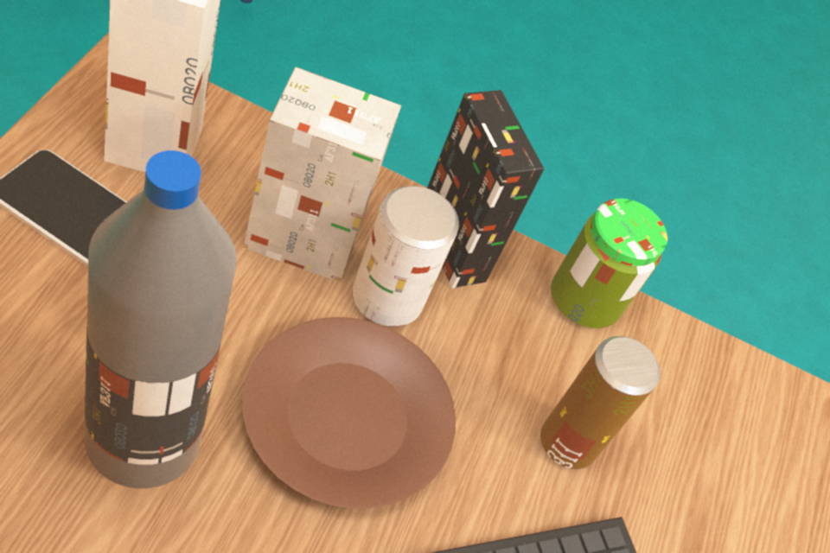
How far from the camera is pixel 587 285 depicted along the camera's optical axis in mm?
966

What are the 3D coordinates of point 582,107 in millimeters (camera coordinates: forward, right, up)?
(2431, 377, 381)

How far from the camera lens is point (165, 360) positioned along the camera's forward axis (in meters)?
0.670

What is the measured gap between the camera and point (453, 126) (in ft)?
3.107

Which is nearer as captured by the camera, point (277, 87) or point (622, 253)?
point (622, 253)

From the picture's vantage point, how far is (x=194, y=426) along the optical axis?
0.772 meters

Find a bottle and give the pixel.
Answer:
[155,326]

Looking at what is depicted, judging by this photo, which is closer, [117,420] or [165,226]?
[165,226]

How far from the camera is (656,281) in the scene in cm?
216.9

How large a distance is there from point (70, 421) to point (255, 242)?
0.227 meters

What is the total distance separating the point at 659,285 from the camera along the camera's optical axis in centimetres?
216.4

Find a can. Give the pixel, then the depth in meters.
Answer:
(599,402), 0.832 meters

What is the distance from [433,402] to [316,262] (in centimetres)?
16.5

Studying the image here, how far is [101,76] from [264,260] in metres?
0.261

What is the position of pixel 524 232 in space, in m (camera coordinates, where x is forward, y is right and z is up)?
(2.158, 0.219, 0.089)

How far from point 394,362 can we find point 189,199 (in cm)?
36.0

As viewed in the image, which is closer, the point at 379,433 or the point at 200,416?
the point at 200,416

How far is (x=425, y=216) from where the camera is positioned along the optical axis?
2.883ft

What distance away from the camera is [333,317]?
92.5 cm
